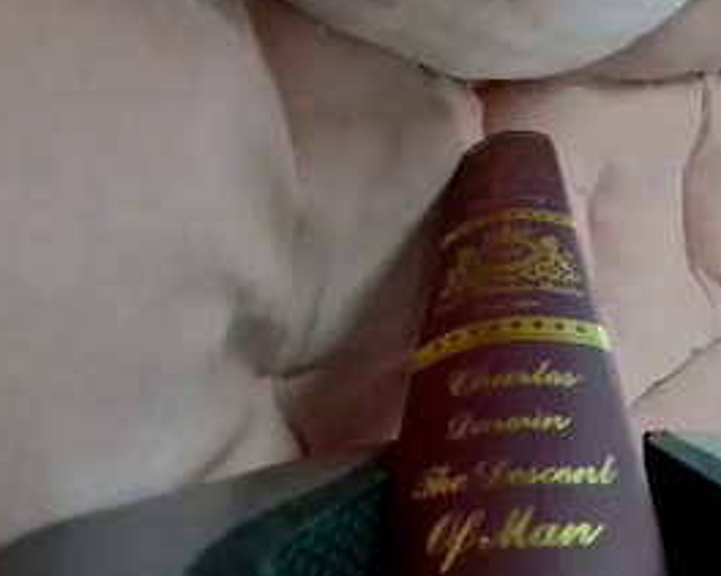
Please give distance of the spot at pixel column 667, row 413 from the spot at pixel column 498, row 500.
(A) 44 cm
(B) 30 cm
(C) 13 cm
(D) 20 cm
(A)
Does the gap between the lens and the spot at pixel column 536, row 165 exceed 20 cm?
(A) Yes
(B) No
(B)
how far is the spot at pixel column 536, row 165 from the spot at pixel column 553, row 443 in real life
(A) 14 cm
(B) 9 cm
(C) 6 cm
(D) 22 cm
(B)
